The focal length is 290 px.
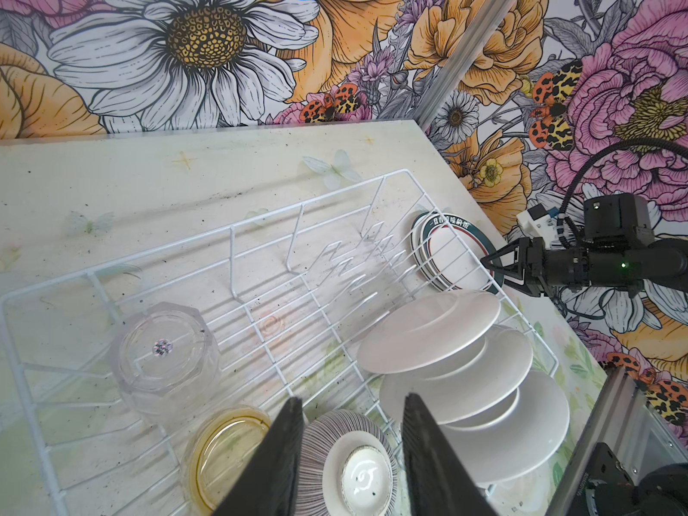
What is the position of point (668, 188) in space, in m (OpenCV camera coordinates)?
(0.567, -0.114, 0.481)

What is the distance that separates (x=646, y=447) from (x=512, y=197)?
51.5 cm

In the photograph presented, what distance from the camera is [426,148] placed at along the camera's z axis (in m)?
0.72

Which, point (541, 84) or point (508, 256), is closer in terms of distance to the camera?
point (508, 256)

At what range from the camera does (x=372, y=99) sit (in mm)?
666

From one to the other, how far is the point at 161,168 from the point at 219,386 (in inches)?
11.63

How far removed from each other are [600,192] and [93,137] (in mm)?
877

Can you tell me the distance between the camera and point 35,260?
12.47 inches

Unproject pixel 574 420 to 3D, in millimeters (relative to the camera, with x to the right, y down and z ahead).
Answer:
(396, 259, 490)

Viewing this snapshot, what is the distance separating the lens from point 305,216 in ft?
1.56

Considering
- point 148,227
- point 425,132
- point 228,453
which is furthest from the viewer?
point 425,132

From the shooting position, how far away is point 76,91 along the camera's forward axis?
0.37 meters

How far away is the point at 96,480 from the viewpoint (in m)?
0.26

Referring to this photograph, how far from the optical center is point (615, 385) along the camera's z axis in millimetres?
570

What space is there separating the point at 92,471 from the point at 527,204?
819 millimetres

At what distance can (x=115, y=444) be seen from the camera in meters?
0.28

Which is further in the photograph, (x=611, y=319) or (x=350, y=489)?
(x=611, y=319)

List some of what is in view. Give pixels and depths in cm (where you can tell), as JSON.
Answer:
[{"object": "dish rack", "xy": [148, 254]}, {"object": "upturned bowl", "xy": [363, 478], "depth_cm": 25.9}]
